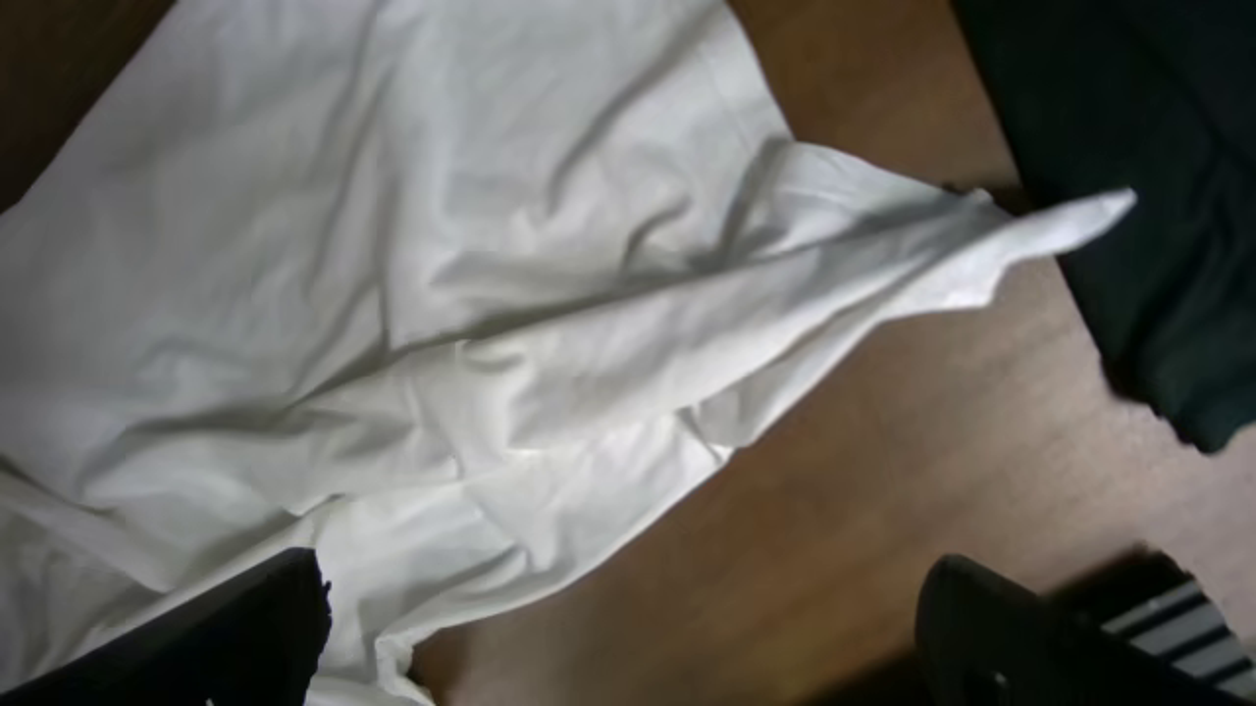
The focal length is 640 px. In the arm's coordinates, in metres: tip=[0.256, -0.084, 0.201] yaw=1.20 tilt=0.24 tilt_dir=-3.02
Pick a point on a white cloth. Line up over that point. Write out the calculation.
White cloth: at (442, 265)
Spot straight below the gripper: (675, 341)
Offset right in the picture ~ -0.112 m
Offset up in the picture ~ 0.028 m
Picture right, in the arm's axes = (cos(yaw), sin(yaw)) = (cos(1.20), sin(1.20)) = (0.362, 0.932)
Picture up, in the arm's axes = (-sin(yaw), cos(yaw)) = (-0.932, 0.362)
Move = offset right * picture right + offset up * picture up = -0.112 * (0.362, 0.932) + 0.028 * (-0.932, 0.362) = (-0.067, -0.094) m
New position = tip + move = (0.256, -0.084) + (-0.067, -0.094) = (0.189, -0.178) m
Length of the move = sqrt((-0.067)**2 + (-0.094)**2) = 0.115 m
Already lined up (within 0.02 m)? 0.115 >= 0.02, so no
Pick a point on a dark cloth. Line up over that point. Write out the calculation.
Dark cloth: at (1119, 77)
Spot straight below the gripper: (675, 341)
Offset right in the picture ~ 0.172 m
Offset up in the picture ~ 0.108 m
Picture right, in the arm's axes = (cos(yaw), sin(yaw)) = (cos(1.20), sin(1.20)) = (0.362, 0.932)
Picture up, in the arm's axes = (-sin(yaw), cos(yaw)) = (-0.932, 0.362)
Move = offset right * picture right + offset up * picture up = 0.172 * (0.362, 0.932) + 0.108 * (-0.932, 0.362) = (-0.038, 0.199) m
New position = tip + move = (0.256, -0.084) + (-0.038, 0.199) = (0.218, 0.115) m
Length of the move = sqrt((-0.038)**2 + 0.199**2) = 0.203 m
Already lined up (within 0.02 m)? 0.203 >= 0.02, so no
